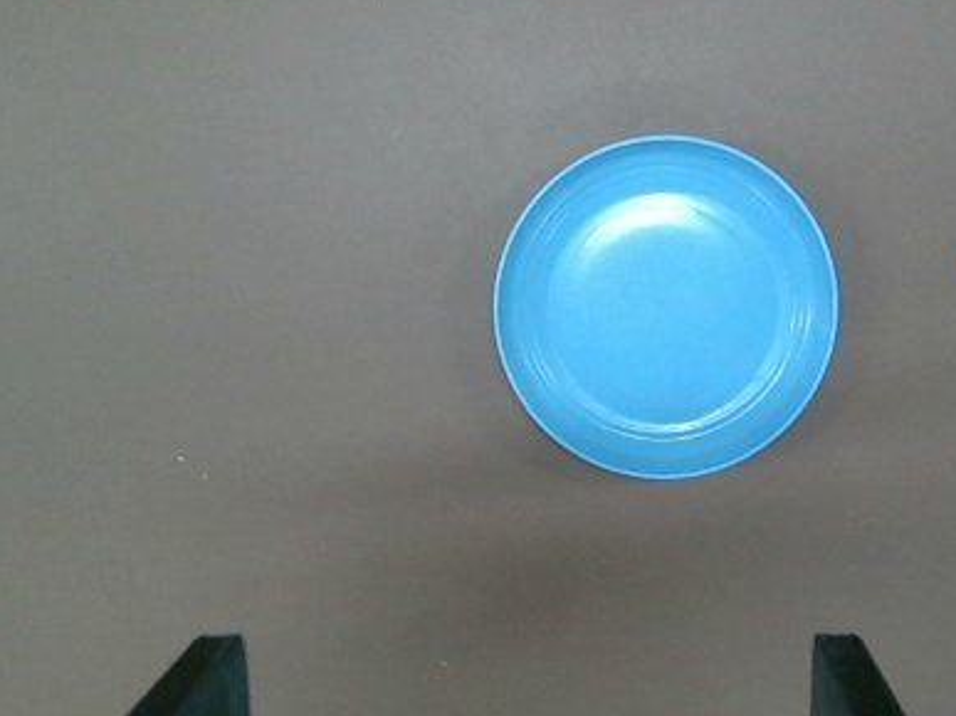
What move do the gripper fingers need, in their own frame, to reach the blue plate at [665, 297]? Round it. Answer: 5 cm to the right, 3 cm up and 40 cm forward in the gripper frame.
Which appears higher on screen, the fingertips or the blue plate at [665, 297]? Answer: The blue plate at [665, 297] is higher in the image.
